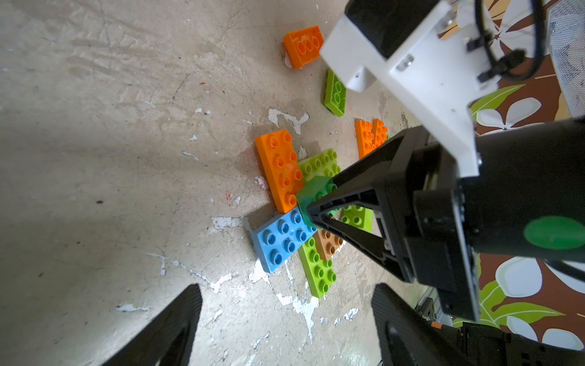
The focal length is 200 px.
How far are you from the orange brick near (275, 144)? Measure from the fingertips. Use cm. A rough figure will do.

11

How far are you from the lime green brick near (321, 277)? Measure from the fingertips. Use cm. A rough figure will do.

12

How far are you from the blue brick near (279, 238)? Measure from the fingertips. Use cm. A rough figure will do.

7

